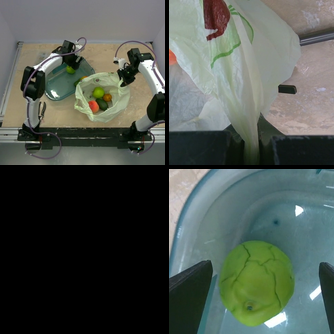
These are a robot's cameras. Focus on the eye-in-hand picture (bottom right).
**Find the true width of the cracked green apple at (256, 282). Give it in m.**
0.065 m

